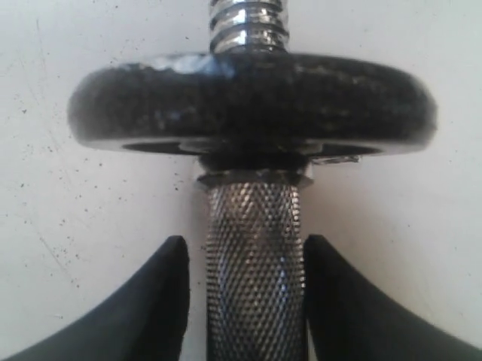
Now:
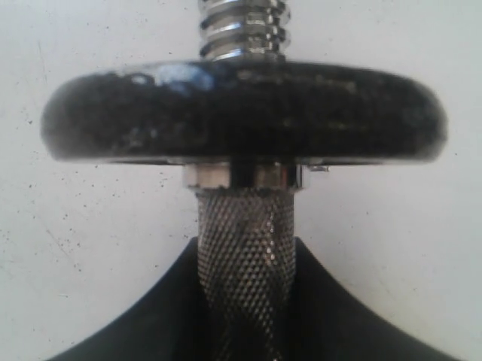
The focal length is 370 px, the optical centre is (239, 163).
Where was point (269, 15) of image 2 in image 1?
moved
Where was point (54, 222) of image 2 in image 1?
[49, 228]
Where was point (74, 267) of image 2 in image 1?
[71, 282]
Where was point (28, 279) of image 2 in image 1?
[16, 296]
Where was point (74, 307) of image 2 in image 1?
hidden
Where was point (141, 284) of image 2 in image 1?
hidden
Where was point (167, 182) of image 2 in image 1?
[182, 185]
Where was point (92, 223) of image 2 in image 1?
[93, 231]
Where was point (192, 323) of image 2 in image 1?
on the gripper
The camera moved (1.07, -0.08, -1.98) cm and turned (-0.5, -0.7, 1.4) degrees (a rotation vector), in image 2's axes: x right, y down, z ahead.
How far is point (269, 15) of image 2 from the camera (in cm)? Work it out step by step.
Match in image 1: it moved, so can't triangulate
Depth ≈ 8.2 cm
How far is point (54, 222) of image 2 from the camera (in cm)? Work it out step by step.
Match in image 1: (49, 228)
Lens distortion: small
With the camera's turn undone = (49, 228) rotated by (0.5, 0.7, -1.4) degrees = (57, 229)
Parallax in y = 229 - 222 = 7 px, too small to triangulate
Depth ≈ 13.7 cm
